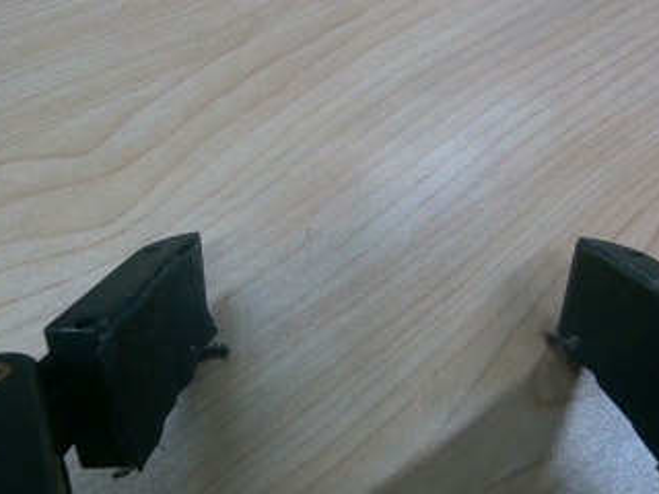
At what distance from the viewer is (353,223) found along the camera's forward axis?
0.12m

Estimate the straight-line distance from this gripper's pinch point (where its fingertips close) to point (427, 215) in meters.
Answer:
0.02

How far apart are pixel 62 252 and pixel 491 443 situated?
4.38 inches

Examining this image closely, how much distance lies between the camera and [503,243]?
0.11 meters

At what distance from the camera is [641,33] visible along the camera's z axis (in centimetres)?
14.4

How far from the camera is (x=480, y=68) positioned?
13.9 cm

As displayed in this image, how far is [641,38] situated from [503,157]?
73 millimetres

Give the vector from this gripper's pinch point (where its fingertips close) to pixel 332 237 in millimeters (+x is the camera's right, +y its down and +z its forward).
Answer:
(-13, -10, 1)

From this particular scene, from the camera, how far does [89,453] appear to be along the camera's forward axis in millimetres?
66

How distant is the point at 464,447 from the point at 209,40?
0.461 ft

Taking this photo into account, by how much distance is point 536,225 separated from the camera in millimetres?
114

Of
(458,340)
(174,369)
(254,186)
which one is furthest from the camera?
(254,186)

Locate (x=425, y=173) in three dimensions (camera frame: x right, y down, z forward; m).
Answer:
(0.026, -0.020, 0.122)

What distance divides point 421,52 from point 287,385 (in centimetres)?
11.0

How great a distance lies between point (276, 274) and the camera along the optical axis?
0.361 feet

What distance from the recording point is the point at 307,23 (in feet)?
0.49

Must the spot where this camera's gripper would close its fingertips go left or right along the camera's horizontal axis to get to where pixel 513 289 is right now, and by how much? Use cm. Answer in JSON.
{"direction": "right", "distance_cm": 3.1}

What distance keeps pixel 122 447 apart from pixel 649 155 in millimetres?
144

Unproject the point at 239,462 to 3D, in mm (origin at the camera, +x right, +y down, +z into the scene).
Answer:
(-18, 44, 93)

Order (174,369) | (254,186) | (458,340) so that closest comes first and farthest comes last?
(174,369), (458,340), (254,186)

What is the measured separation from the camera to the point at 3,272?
0.370 feet

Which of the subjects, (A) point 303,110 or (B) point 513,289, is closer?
(B) point 513,289

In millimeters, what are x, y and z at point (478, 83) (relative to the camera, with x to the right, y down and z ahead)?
(46, -51, 136)

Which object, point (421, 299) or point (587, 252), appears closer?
point (587, 252)

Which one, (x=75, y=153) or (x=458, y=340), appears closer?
(x=458, y=340)

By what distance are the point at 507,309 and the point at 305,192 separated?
5.9 centimetres

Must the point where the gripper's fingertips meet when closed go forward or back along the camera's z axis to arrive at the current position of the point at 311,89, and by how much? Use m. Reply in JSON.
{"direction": "forward", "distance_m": 0.023}
